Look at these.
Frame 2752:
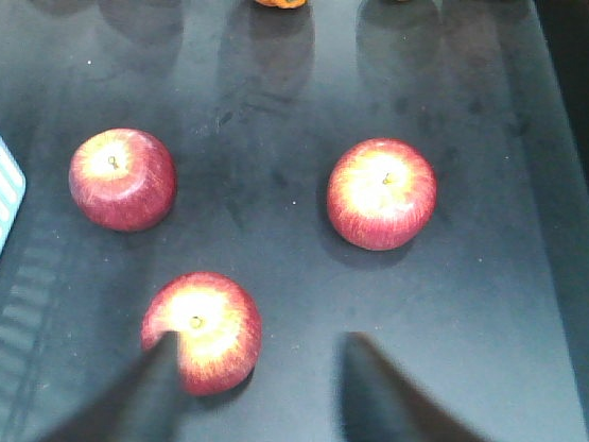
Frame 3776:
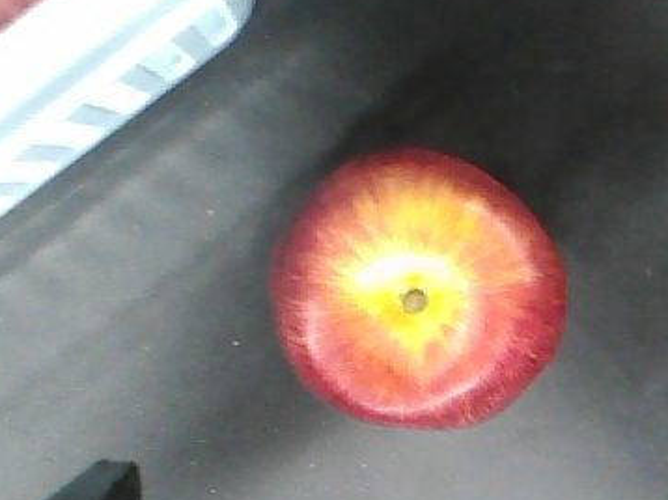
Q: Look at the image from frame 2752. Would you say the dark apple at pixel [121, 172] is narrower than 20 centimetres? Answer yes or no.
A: yes
